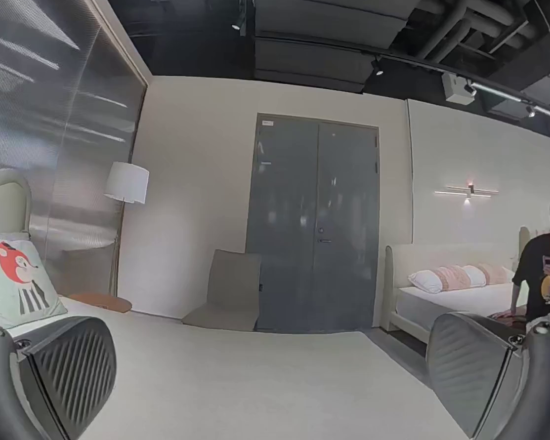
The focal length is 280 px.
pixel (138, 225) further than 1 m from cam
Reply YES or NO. YES
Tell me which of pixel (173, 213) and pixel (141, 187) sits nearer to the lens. Pixel (141, 187) is nearer the lens.
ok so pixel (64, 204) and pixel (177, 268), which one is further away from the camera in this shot My answer is pixel (177, 268).
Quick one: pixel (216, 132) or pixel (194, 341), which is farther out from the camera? I think pixel (216, 132).
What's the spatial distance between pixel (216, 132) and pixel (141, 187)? Just about 1.15 m.
